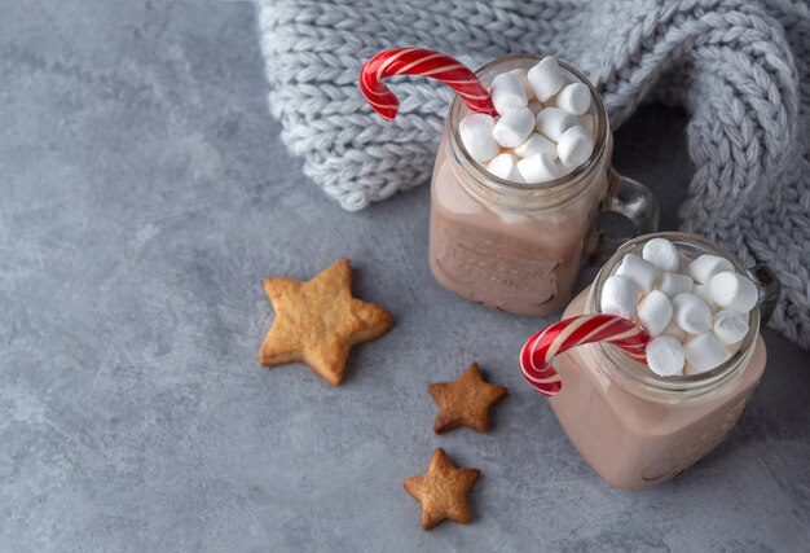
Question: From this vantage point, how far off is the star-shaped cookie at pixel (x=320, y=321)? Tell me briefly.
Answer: Depth: 0.907 m.

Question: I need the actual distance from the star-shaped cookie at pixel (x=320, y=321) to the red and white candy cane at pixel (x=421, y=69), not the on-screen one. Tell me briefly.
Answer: Around 0.178 m.

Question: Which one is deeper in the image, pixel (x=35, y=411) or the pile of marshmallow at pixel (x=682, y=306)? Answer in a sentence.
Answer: Pixel (x=35, y=411) sits farther back.

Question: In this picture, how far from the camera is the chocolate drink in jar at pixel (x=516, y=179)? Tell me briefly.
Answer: Depth: 0.794 m.

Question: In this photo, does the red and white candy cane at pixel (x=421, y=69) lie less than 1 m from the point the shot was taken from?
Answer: yes

